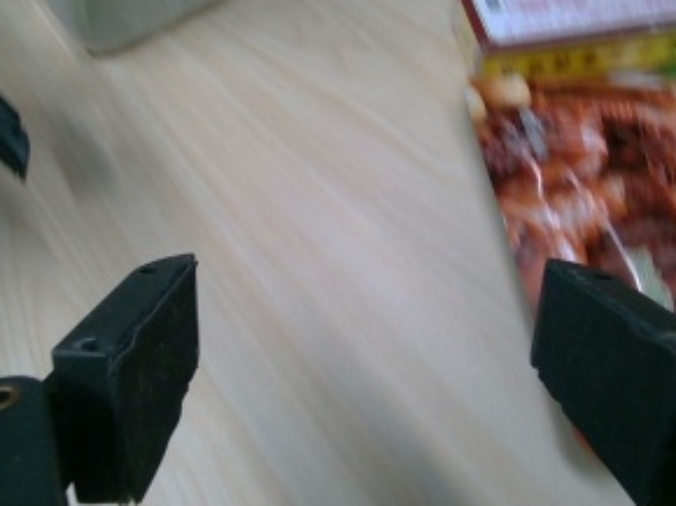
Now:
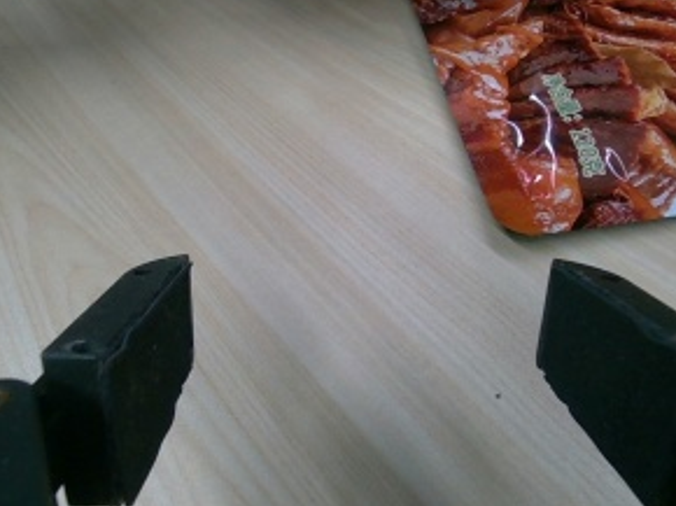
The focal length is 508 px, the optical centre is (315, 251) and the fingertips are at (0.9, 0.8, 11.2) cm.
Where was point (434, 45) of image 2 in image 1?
[504, 200]
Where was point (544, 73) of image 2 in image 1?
[627, 245]
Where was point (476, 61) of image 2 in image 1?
[550, 225]
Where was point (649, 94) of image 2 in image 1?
out of view
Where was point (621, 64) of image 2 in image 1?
out of view
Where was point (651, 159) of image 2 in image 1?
out of view
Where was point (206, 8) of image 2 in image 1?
[258, 129]
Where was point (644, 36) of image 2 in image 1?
out of view
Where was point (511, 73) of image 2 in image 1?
[590, 243]
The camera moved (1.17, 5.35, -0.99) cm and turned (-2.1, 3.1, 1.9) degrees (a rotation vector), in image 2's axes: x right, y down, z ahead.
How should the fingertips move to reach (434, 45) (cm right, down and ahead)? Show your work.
Match in image 1: (504, 200)
Lens distortion: small
Corrected for the turn = (504, 200) rotated by (2.1, -3.1, -1.9) degrees = (472, 177)
Parallax in y = 177 - 45 = 132 px
Pixels from centre = 177 - 251 = -74 px
Depth = (focal length · move down - pixels from centre · move ahead) / parallax = (508 · 5.35 - (-74) · (-0.99)) / 132 = (2717.8 - 73.26) / 132 = 2644.54 / 132 = 20.0 cm
Right of the camera = (x - centre x) · depth / focal length = (434 - 315) · 20.0 / 508 = 4.7 cm
Down from the camera = (y - centre y) · depth / focal length = (45 - 251) · 20.0 / 508 = -8.1 cm
From the fingertips = (right, down, depth) - fingertips = (4.7, -8.1, 20.0) - (0.9, 0.8, 11.2) = (3.8, -8.9, 8.8) cm
Between the fingers? no
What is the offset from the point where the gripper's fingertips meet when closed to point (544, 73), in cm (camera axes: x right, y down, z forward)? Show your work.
Match in image 1: (627, 245)
Lens distortion: small
Corrected for the turn = (627, 245) rotated by (2.1, -3.1, -1.9) degrees = (590, 217)
Parallax in y = 217 - 73 = 144 px
Pixels from centre = 217 - 251 = -34 px
Depth = (focal length · move down - pixels from centre · move ahead) / parallax = (508 · 5.35 - (-34) · (-0.99)) / 144 = (2717.8 - 33.66) / 144 = 2684.14 / 144 = 18.6 cm
Right of the camera = (x - centre x) · depth / focal length = (544 - 315) · 18.6 / 508 = 8.4 cm
Down from the camera = (y - centre y) · depth / focal length = (73 - 251) · 18.6 / 508 = -6.5 cm
From the fingertips = (right, down, depth) - fingertips = (8.4, -6.5, 18.6) - (0.9, 0.8, 11.2) = (7.5, -7.3, 7.4) cm
Between the fingers? no
